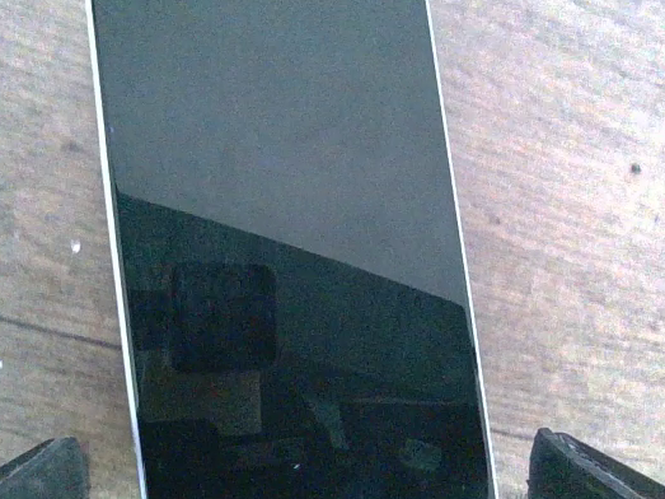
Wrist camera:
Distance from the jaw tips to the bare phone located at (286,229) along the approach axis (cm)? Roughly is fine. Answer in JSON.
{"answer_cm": 2}

